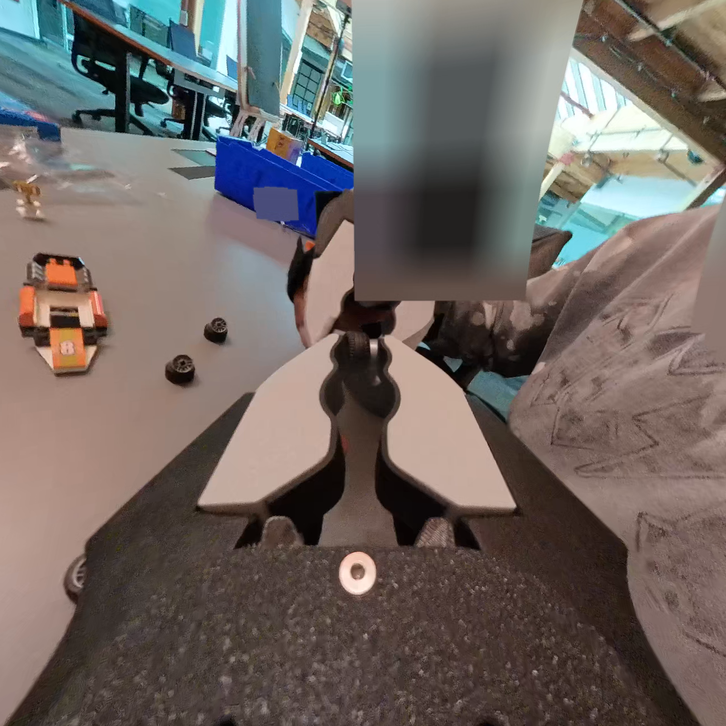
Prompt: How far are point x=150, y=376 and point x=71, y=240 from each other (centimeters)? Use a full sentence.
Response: Point x=150, y=376 and point x=71, y=240 sit about 21.2 cm from each other.

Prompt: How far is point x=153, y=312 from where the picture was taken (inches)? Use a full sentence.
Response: The distance from the camera to point x=153, y=312 is 11.5 in.

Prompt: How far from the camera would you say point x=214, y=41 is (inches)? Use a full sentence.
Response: Point x=214, y=41 sits 177.8 in from the camera.

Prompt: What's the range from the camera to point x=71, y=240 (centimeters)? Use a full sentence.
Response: Point x=71, y=240 lies at roughly 31.9 cm from the camera.

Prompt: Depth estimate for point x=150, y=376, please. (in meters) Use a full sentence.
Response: Looking through the camera, point x=150, y=376 is about 0.238 m away.

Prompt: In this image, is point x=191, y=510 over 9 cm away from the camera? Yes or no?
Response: no

